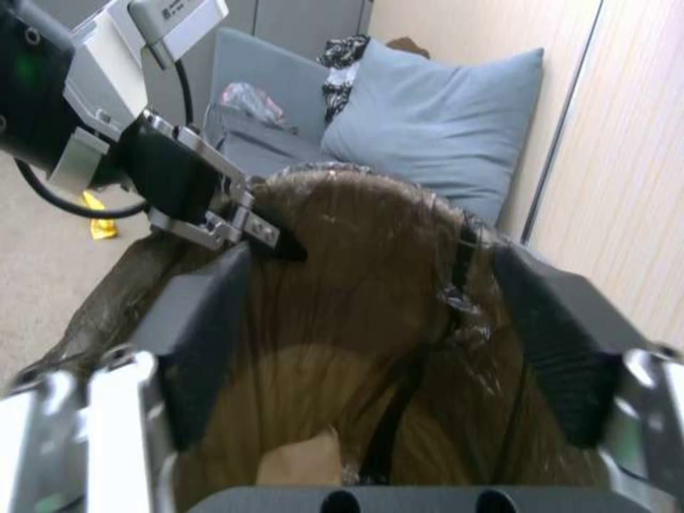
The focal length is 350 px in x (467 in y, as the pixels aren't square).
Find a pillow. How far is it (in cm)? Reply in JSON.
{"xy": [440, 127], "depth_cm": 102.0}
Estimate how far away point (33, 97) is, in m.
0.157
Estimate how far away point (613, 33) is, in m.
0.818
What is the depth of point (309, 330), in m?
0.267
